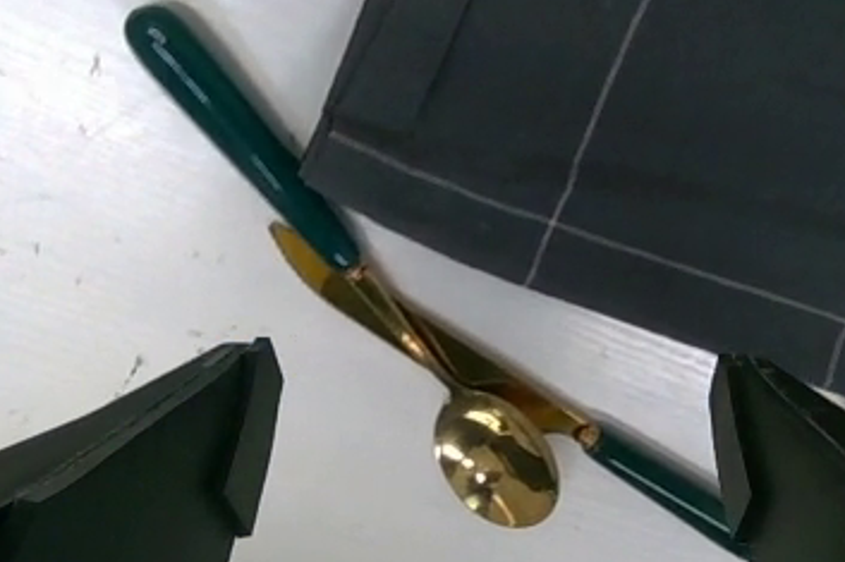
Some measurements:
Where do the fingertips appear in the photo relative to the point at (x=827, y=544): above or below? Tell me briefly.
In the photo, the fingertips are above the point at (x=827, y=544).

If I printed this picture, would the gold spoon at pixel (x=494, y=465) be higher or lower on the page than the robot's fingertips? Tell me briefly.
The gold spoon at pixel (x=494, y=465) is lower in the picture.

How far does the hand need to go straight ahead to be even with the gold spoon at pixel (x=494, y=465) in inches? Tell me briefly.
About 1.9 inches.

